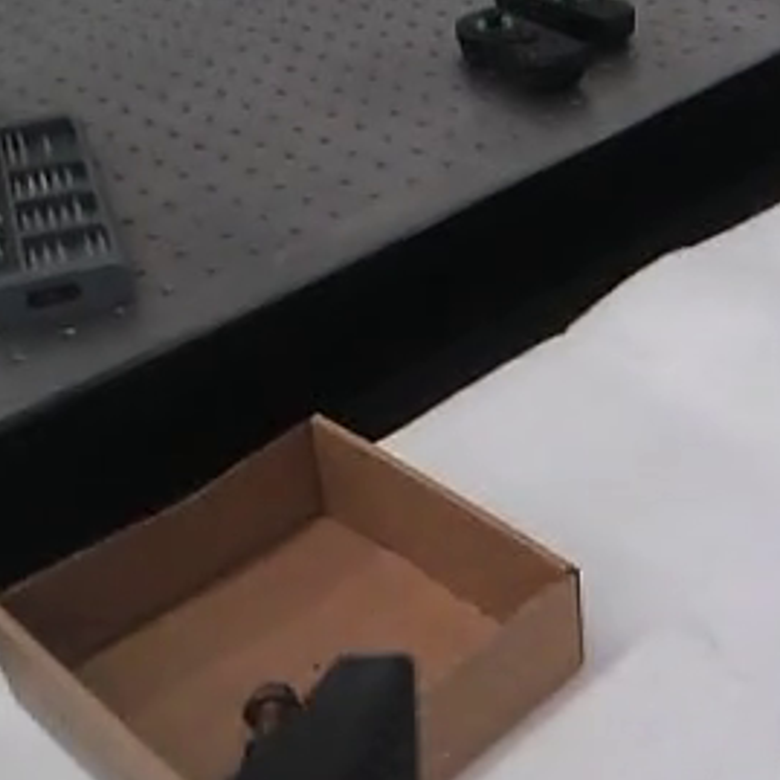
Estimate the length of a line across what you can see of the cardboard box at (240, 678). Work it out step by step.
Real span ~ 16.2 cm
Edges: (88, 764), (508, 528)
Apparent span = sqrt((508 - 88)**2 + (764 - 528)**2) = 482 px
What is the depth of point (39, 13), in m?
0.96
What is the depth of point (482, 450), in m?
0.64
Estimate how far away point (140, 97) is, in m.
0.84
